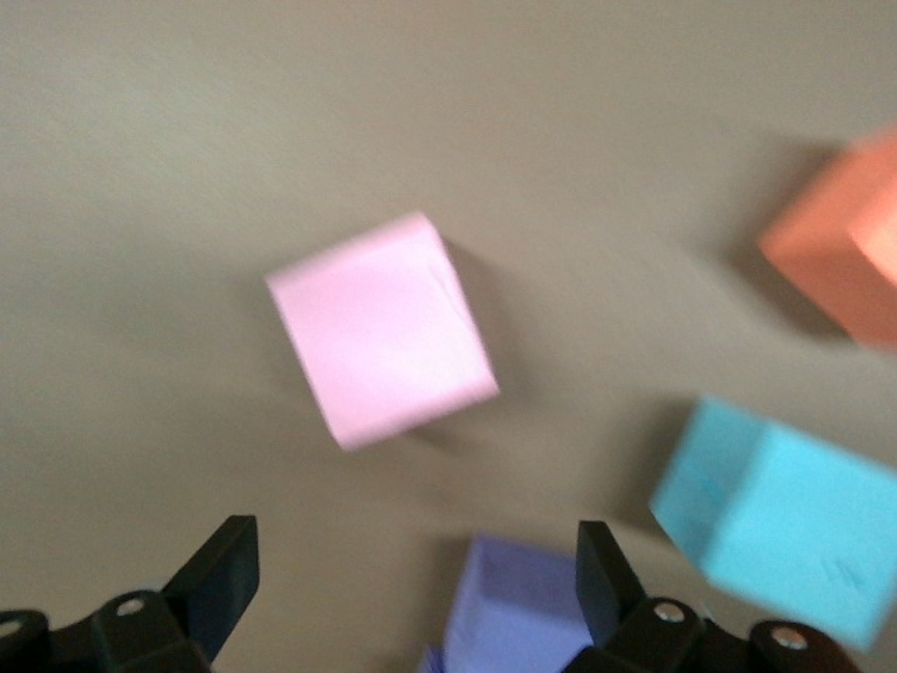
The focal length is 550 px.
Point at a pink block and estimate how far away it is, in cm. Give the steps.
Pixel: (381, 330)
Endpoints: (303, 366), (465, 299)
Size in the image = √((465 − 303)² + (366 − 299)²) = 175 px
True size ≈ 6.1 cm
Depth = focal length × true size ÷ size in the image = 550 × 6.1 ÷ 175 = 19.2 cm
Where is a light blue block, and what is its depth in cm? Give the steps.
Pixel: (782, 515)
Endpoints: (751, 600), (821, 441)
Size in the image = √((821 − 751)² + (600 − 441)²) = 174 px
True size ≈ 6.0 cm
Depth = focal length × true size ÷ size in the image = 550 × 6.0 ÷ 174 = 19.0 cm
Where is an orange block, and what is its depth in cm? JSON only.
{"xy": [833, 241], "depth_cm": 19.0}
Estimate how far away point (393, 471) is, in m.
0.252
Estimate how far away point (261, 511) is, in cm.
25.7
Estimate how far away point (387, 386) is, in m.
0.189
